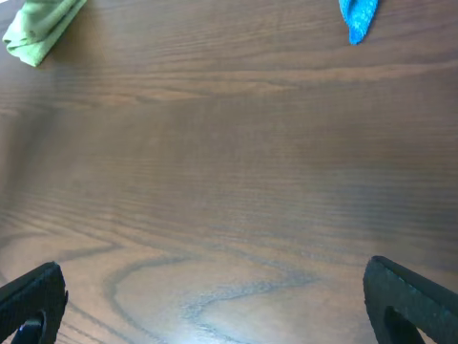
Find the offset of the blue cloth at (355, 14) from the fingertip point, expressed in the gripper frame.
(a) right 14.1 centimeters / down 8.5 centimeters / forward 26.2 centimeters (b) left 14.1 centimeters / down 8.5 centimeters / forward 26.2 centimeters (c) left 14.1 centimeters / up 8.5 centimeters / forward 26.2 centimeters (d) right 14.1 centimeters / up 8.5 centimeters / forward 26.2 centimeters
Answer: d
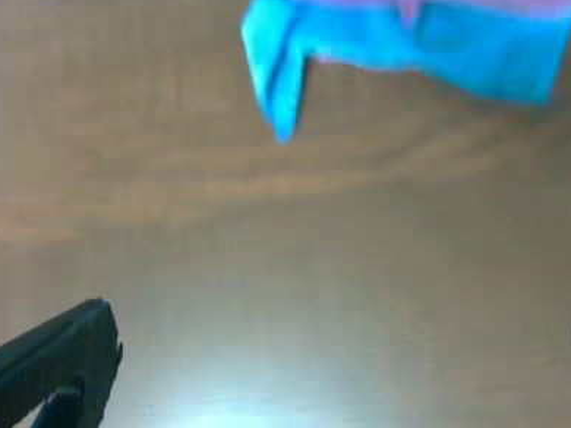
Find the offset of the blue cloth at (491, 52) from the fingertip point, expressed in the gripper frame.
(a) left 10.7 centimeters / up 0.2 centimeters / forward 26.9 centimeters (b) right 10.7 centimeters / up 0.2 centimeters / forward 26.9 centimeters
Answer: b
